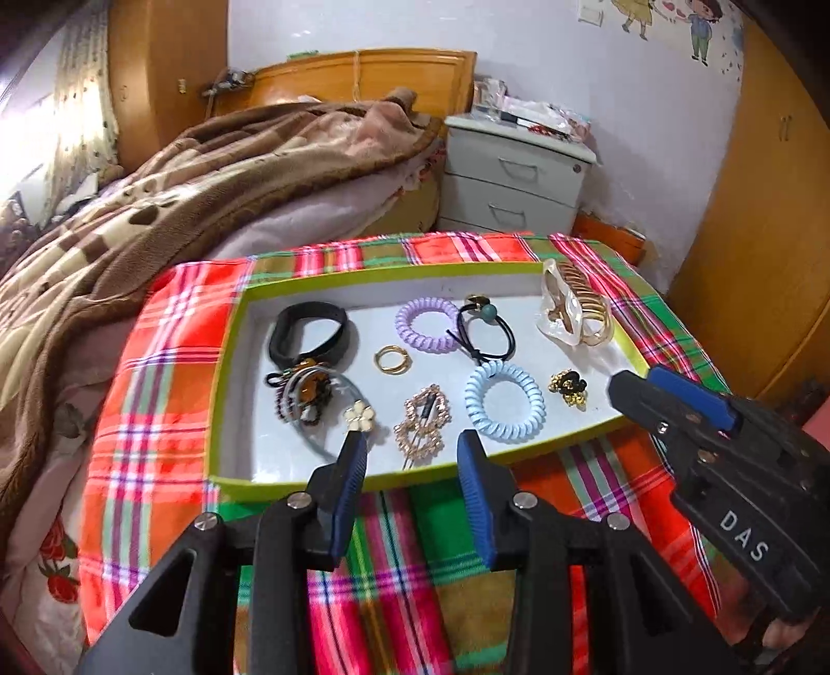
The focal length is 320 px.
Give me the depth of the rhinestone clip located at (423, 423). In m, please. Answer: 0.181 m
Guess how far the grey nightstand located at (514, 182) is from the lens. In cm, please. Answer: 71.7 cm
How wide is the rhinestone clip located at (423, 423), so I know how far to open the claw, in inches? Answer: 1.4 in
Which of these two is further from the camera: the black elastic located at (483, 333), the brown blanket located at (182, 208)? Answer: The brown blanket
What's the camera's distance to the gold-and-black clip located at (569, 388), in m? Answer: 0.194 m
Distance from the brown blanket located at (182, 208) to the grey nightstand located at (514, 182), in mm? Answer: 752 mm
